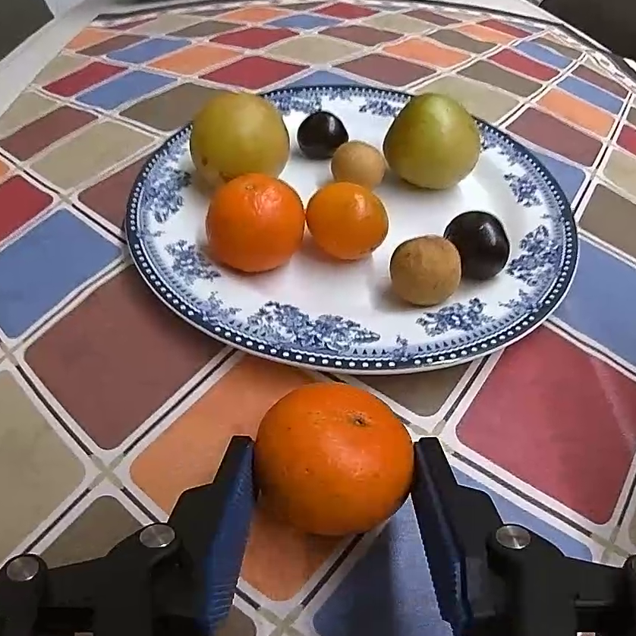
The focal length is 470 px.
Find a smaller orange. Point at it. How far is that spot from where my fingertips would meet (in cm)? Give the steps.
Where the fingertips would meet: pixel (333, 453), depth ≈ 13.1 cm
Smaller orange: pixel (345, 214), depth ≈ 17.8 cm
Forward = object depth - fingertip depth = 17.8 - 13.1 = 4.7 cm
Right of the fingertips ≈ 0.5 cm
Down from the fingertips ≈ -8.0 cm
Distance = √(forward² + right² + down²) = √(4.7² + 0.5² + (-8.0)²) = 9.3 cm
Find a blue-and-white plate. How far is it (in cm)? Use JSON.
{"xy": [320, 313], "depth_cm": 16.9}
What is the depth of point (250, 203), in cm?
16.9
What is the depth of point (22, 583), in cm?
5.7
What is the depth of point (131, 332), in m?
0.17
